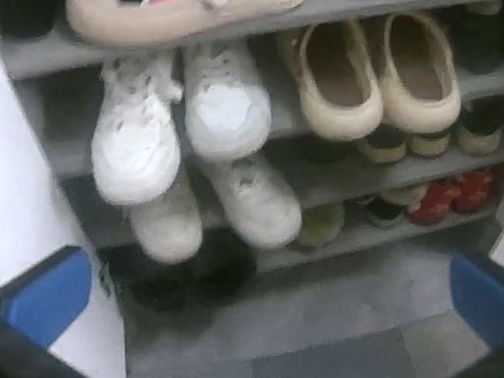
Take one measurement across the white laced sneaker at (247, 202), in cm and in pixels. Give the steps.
Real span: about 10.0 cm
Edge pixels: (225, 213), (288, 183)
Span in pixels = sqrt((288 - 225)^2 + (213 - 183)^2) = 70 px
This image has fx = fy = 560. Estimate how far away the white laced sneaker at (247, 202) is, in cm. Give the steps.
Depth = focal length * real span / span in pixels = 560 * 10.0 / 70 = 80.0 cm
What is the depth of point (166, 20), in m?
0.54
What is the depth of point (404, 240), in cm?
120.4
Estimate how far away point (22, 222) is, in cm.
51.9
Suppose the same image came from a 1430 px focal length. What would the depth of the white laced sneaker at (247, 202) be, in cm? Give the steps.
Depth = focal length * real span / span in pixels = 1430 * 10.0 / 70 = 204.3 cm
